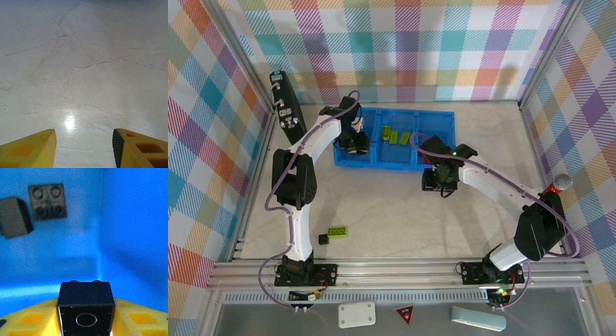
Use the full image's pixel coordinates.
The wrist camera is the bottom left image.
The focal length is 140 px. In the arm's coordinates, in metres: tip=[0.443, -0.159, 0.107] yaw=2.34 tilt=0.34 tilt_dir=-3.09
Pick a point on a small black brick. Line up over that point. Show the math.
Small black brick: pixel (85, 294)
Spot straight below the gripper: (85, 305)
Gap right in the image ≈ -0.002 m
Gap up in the image ≈ 0.013 m
Image right, in the arm's axes = (cos(yaw), sin(yaw)) = (cos(2.34), sin(2.34)) = (-0.696, 0.718)
Image up, in the arm's axes = (-sin(yaw), cos(yaw)) = (-0.718, -0.696)
Move = gap right × image right + gap up × image up = -0.002 × (-0.696, 0.718) + 0.013 × (-0.718, -0.696) = (-0.008, -0.010) m
New position = tip + move = (0.443, -0.159) + (-0.008, -0.010) = (0.435, -0.169) m
Distance to move = √((-0.008)² + (-0.010)²) = 0.013 m
Lined up already (within 0.02 m)? 0.013 < 0.02, so yes
